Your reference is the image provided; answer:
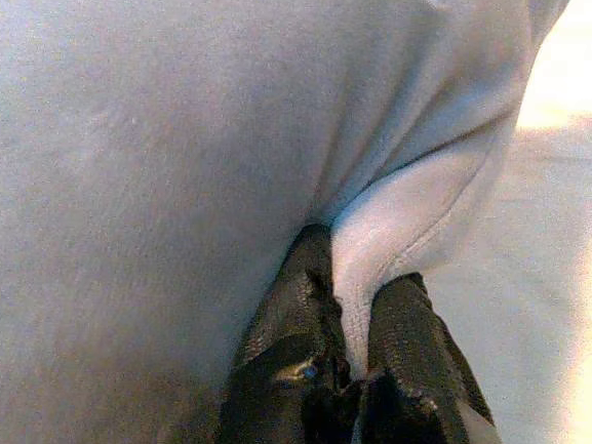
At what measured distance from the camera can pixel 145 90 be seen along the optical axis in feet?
0.21

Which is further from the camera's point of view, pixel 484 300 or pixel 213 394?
pixel 484 300

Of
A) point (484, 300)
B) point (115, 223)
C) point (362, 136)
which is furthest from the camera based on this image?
point (484, 300)

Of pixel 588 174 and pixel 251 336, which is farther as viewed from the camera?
pixel 588 174

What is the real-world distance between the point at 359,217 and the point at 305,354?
0.03m

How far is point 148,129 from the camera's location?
62mm

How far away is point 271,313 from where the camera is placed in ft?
0.23

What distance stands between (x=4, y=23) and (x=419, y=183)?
7.8 centimetres

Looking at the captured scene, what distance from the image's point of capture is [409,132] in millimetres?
89

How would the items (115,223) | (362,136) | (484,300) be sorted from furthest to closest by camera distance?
(484,300), (362,136), (115,223)

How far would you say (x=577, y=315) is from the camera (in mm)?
205

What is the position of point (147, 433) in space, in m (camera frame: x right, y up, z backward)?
(-0.023, -0.033, -0.066)

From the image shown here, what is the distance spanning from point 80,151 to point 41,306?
0.02 meters

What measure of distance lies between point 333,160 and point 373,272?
0.076 feet

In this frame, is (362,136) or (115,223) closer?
(115,223)

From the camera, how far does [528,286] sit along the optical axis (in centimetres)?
22.6

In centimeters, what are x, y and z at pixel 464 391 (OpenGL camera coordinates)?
(2.5, -2.5, -6.1)

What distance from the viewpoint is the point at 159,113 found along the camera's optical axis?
0.06 metres

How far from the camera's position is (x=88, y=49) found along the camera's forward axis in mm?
63

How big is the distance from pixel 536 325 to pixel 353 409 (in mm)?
186

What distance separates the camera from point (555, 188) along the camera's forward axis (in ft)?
0.87

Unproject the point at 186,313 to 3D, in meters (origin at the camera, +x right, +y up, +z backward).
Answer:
(-0.018, -0.015, -0.069)
